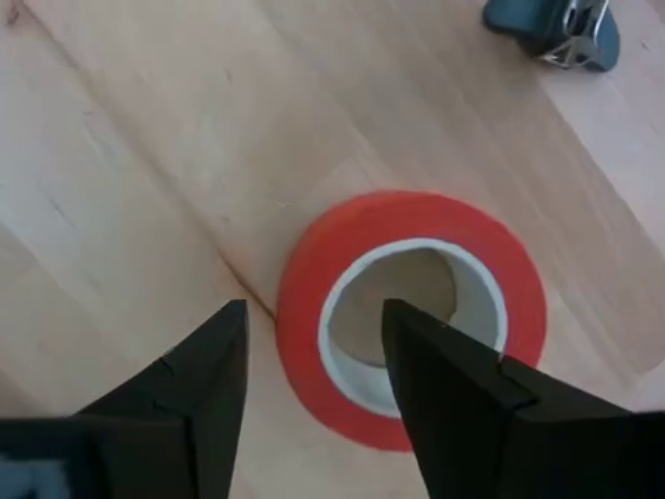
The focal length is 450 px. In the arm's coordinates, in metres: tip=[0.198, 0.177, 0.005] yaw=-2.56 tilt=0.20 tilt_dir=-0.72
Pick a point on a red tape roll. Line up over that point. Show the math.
Red tape roll: pixel (388, 222)
Where the gripper would land: (325, 322)
Gap right in the picture ≈ 0.015 m
Gap up in the picture ≈ 0.024 m
Picture right, in the arm's axes = (cos(yaw), sin(yaw)) = (cos(-2.56), sin(-2.56)) = (-0.836, -0.549)
Picture up, in the arm's axes = (-sin(yaw), cos(yaw)) = (0.549, -0.836)
Move = gap right × picture right + gap up × picture up = 0.015 × (-0.836, -0.549) + 0.024 × (0.549, -0.836) = (0.001, -0.028) m
Goal = tip + move = (0.198, 0.177) + (0.001, -0.028) = (0.199, 0.149) m
Length of the move = √(0.001² + (-0.028)²) = 0.028 m
Lined up before moving (within 0.02 m)? 0.028 ≥ 0.02, so no
